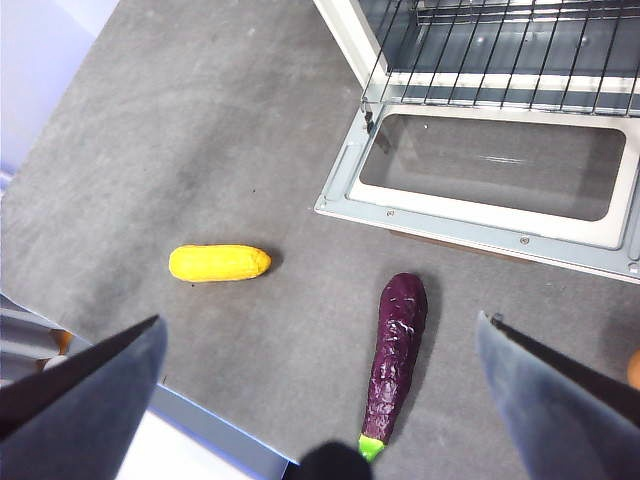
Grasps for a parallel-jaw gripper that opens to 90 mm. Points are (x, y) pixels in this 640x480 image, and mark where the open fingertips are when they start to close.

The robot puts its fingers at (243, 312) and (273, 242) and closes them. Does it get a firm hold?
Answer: No

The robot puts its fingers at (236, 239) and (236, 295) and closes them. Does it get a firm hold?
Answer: Yes

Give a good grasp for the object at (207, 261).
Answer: [[211, 302], [239, 234]]

